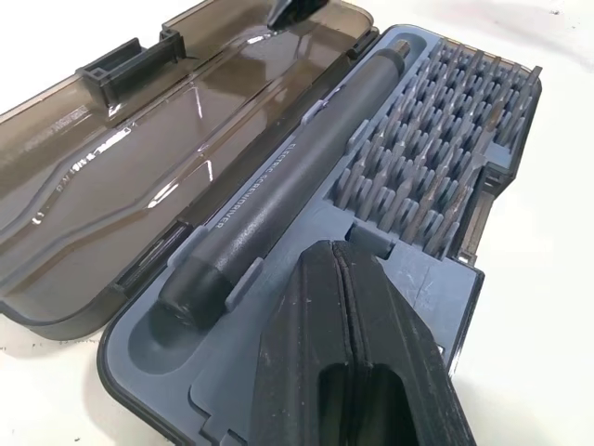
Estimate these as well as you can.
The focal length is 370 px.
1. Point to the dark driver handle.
(277,186)
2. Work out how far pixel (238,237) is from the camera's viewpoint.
10.3 cm
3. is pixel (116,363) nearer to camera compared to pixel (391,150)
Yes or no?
yes
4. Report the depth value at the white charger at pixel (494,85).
no white charger visible
